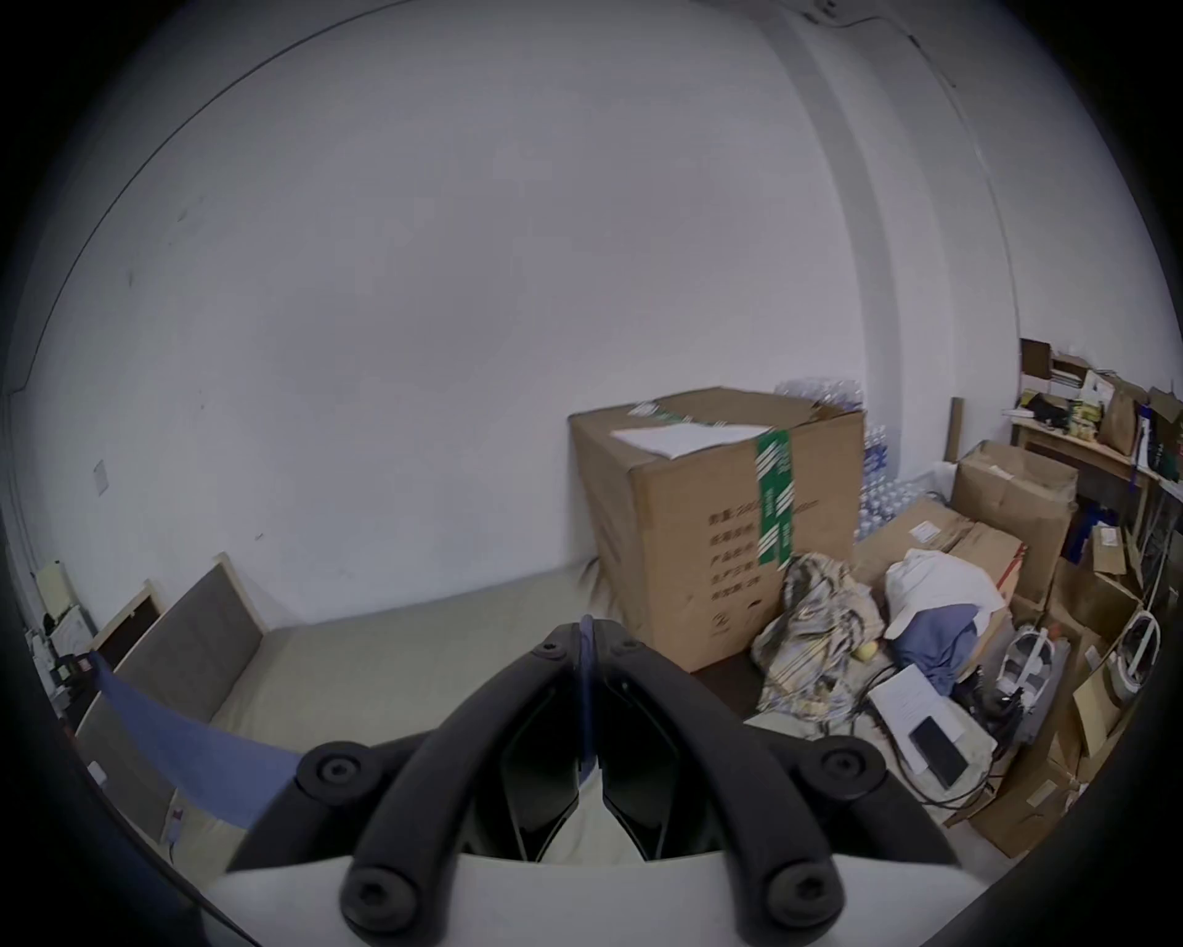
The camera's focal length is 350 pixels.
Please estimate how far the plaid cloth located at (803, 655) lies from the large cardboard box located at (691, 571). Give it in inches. 10.8
